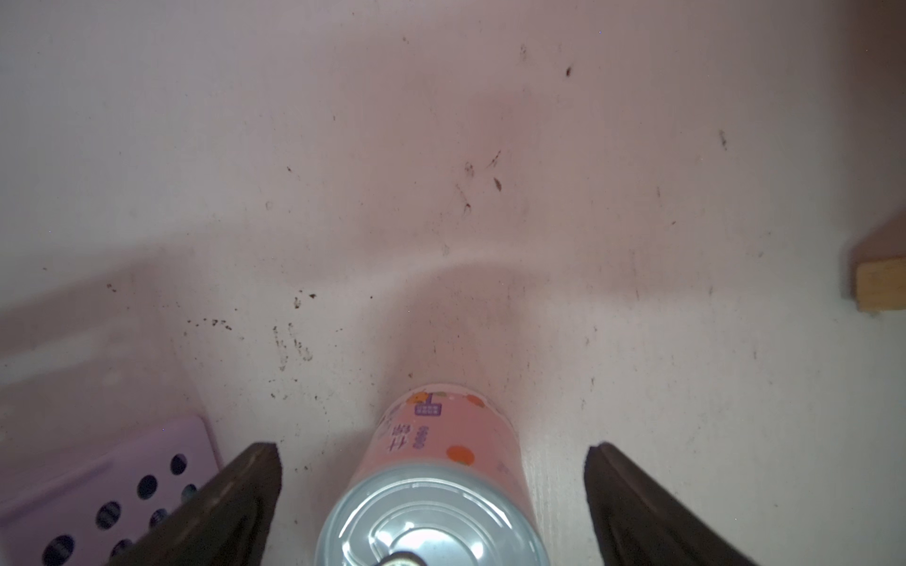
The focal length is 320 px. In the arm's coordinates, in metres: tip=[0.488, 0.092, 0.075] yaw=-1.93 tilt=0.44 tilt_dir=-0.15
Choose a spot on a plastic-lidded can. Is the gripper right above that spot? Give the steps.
Plastic-lidded can: at (435, 500)
Spot straight below the gripper: (441, 450)
Error right in the image ~ -0.001 m
Error up in the image ~ -0.012 m
Image right, in the arm's axes = (cos(yaw), sin(yaw)) = (cos(-1.93), sin(-1.93)) = (-0.352, -0.936)
Image up, in the arm's axes = (-sin(yaw), cos(yaw)) = (0.936, -0.352)
Move = error right * image right + error up * image up = -0.001 * (-0.352, -0.936) + (-0.012) * (0.936, -0.352) = (-0.011, 0.005) m
New position = tip + move = (0.488, 0.092) + (-0.011, 0.005) = (0.477, 0.097) m
Distance to move = sqrt((-0.011)**2 + 0.005**2) = 0.012 m
Lined up (within 0.02 m)? 0.012 < 0.02, so yes
